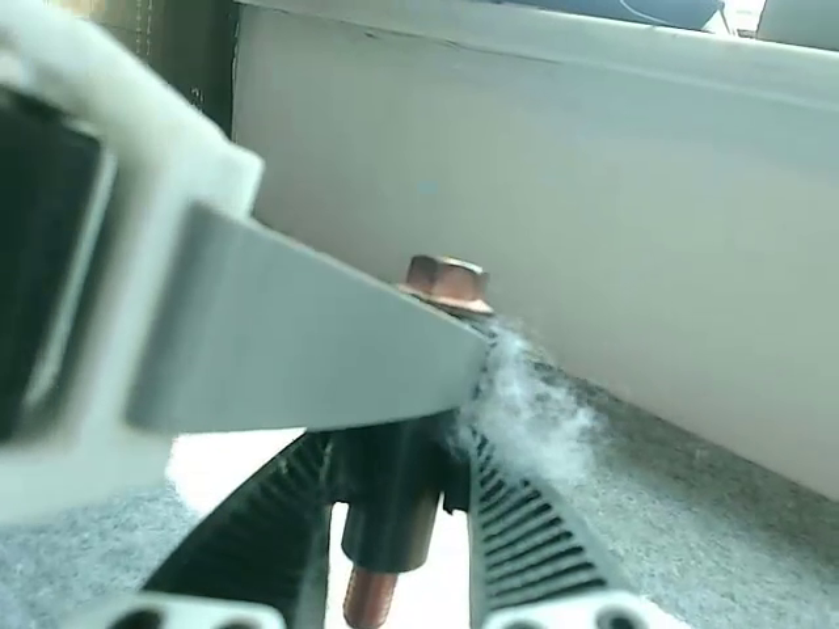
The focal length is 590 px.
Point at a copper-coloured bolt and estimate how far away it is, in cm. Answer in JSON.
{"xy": [447, 282], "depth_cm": 11.6}
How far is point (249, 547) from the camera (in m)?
0.085
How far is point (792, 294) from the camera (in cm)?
40.1
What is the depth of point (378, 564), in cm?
11.0
